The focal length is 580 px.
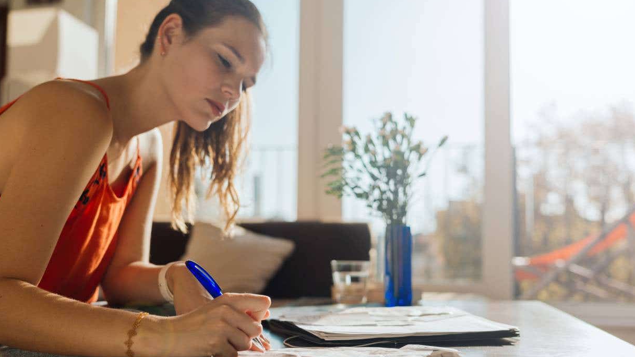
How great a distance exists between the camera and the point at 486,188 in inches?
136

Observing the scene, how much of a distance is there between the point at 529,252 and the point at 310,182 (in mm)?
2328

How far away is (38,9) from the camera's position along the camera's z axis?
3.79 meters

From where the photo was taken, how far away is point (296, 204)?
355 cm

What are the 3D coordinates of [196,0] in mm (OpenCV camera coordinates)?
(-268, -395, 1286)

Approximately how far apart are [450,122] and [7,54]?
10.3ft

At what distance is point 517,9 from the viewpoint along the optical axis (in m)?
3.64

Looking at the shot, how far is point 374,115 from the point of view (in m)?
3.80

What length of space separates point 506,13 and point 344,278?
2.59 m

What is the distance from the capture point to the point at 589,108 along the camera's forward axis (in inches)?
160

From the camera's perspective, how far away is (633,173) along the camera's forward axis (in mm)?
4700

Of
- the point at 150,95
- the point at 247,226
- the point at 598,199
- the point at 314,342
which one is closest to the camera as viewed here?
the point at 314,342

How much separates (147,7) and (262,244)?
2.10m

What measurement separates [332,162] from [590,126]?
3988 mm

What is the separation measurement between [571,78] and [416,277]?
198 cm

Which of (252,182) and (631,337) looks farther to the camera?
(252,182)

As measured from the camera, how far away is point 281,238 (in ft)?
8.94

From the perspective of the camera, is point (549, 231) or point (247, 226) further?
point (549, 231)

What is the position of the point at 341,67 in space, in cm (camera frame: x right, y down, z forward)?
(15, -68, 358)

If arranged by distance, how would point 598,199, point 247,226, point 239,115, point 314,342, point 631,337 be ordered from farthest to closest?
point 598,199 > point 631,337 > point 247,226 > point 239,115 > point 314,342

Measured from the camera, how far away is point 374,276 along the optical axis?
344cm

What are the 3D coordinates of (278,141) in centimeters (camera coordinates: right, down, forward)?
(-28, -27, 419)

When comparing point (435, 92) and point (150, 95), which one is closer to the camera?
point (150, 95)
